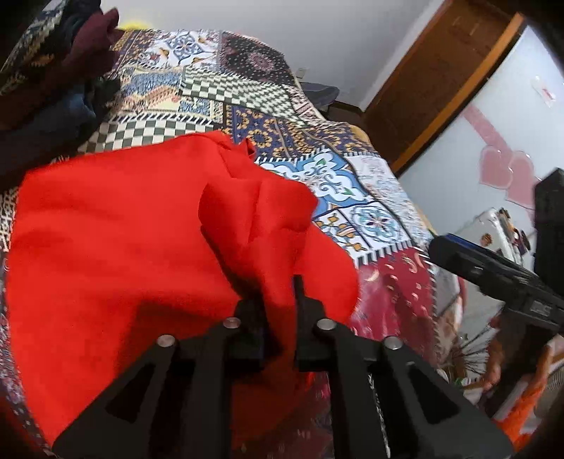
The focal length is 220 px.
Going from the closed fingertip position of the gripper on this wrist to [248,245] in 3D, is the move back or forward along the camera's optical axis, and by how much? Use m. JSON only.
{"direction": "back", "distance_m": 0.031}

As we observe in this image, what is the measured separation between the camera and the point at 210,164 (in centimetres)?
15.6

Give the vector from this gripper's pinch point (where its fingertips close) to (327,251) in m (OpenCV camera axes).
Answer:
(0.030, -0.019, 0.009)

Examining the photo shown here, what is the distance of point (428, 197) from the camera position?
0.941 metres

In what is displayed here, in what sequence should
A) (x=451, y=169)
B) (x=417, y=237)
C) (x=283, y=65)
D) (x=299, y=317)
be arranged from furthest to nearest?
(x=451, y=169)
(x=283, y=65)
(x=417, y=237)
(x=299, y=317)

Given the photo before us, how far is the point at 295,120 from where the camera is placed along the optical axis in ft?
1.437

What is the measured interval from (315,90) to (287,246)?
154.1 cm

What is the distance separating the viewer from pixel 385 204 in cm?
25.2

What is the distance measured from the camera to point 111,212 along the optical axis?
0.106 meters

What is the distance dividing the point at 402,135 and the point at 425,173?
79.4cm

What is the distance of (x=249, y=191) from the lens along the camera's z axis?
0.108m

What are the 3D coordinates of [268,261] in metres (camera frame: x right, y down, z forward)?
(-0.006, 0.015, 0.095)

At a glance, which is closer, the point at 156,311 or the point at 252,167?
the point at 156,311

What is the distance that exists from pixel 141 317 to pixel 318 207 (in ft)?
0.644

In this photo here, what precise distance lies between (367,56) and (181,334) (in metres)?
2.133

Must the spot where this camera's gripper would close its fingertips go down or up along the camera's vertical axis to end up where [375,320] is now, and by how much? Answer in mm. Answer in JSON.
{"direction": "down", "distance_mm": 38}

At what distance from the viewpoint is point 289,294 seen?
3.53 inches

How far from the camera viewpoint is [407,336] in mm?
144

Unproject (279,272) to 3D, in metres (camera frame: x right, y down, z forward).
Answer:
(-0.001, 0.020, 0.095)

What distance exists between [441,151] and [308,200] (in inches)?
44.94

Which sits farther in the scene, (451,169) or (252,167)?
(451,169)

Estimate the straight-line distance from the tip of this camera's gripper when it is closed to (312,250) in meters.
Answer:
0.029

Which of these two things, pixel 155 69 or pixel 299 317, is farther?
pixel 155 69

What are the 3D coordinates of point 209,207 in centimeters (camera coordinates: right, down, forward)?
(-3.9, -1.1, 11.3)

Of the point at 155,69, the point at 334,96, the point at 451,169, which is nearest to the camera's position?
the point at 155,69

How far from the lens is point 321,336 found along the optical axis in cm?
6.8

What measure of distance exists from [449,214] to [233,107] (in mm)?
1010
